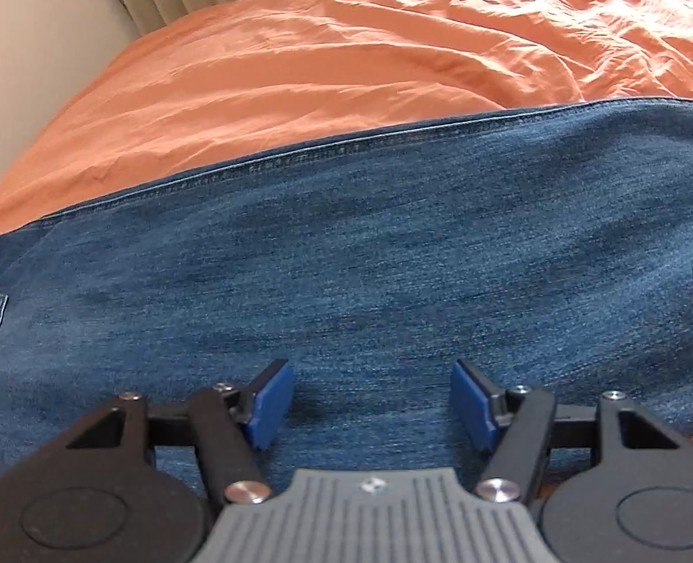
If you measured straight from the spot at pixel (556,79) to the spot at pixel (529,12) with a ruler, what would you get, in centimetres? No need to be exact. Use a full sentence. The real-world distance between the spot at pixel (556,79) and the spot at pixel (529,12) is approximately 15 centimetres.
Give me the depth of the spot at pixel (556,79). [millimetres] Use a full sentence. From the lens, the spot at pixel (556,79) is about 258 millimetres away.
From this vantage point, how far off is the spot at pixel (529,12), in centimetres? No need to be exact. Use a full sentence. Looking through the camera, the spot at pixel (529,12) is about 33 centimetres away.
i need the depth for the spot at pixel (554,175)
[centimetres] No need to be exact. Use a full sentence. The spot at pixel (554,175) is at a depth of 20 centimetres.
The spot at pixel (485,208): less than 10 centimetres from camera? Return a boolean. False
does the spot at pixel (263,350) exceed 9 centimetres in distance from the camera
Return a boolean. True
